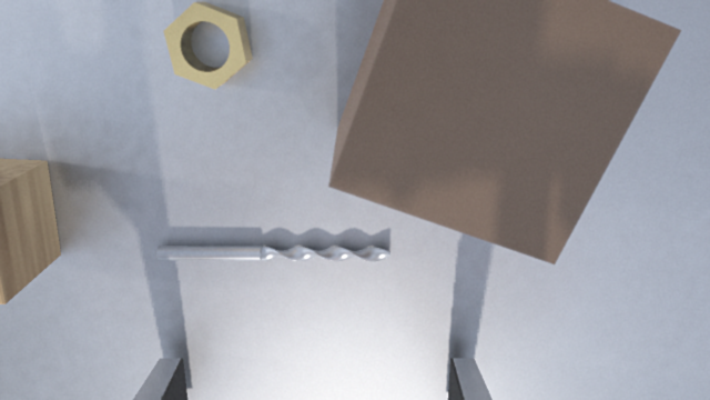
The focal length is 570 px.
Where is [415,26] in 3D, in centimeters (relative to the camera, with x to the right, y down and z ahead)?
(0.9, -2.7, 8.7)

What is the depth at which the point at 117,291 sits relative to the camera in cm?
15.3

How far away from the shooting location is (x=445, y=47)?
0.09 metres

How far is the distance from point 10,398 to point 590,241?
6.65 inches

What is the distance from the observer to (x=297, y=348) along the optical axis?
0.16 meters

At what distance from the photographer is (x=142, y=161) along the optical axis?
14.0 centimetres

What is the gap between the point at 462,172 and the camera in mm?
96

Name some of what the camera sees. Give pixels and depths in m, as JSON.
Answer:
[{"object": "nut", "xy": [186, 55], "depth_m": 0.125}, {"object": "block", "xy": [496, 112], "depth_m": 0.092}]

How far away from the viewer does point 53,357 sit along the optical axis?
160 mm

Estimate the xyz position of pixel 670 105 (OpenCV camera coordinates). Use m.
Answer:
(0.075, -0.022, 0.134)

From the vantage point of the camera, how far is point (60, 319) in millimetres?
156

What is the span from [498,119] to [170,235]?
9.2 centimetres

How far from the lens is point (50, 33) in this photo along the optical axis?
0.13 meters
